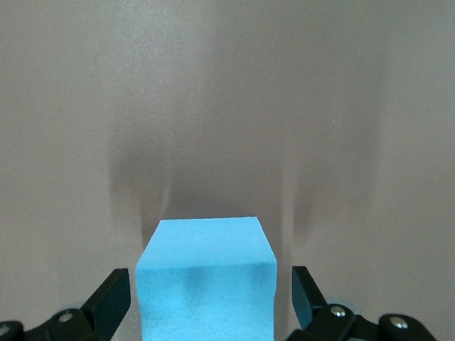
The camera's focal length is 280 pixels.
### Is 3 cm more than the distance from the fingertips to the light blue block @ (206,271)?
nope

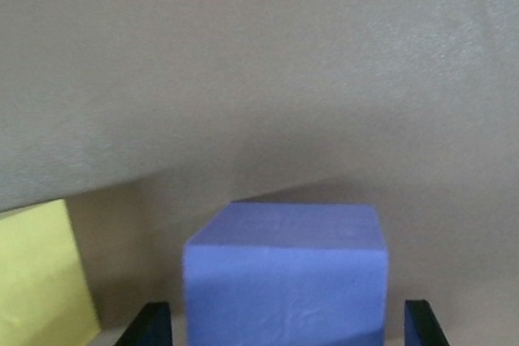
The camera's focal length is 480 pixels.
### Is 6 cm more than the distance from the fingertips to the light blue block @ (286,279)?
yep

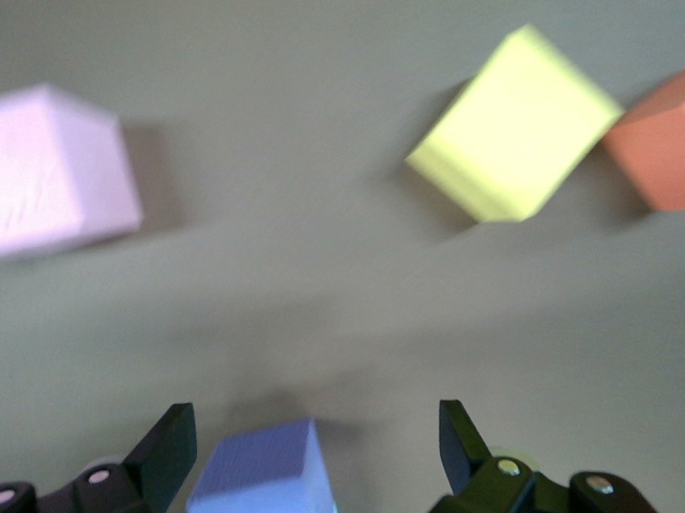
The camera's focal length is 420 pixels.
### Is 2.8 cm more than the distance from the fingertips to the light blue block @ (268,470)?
nope

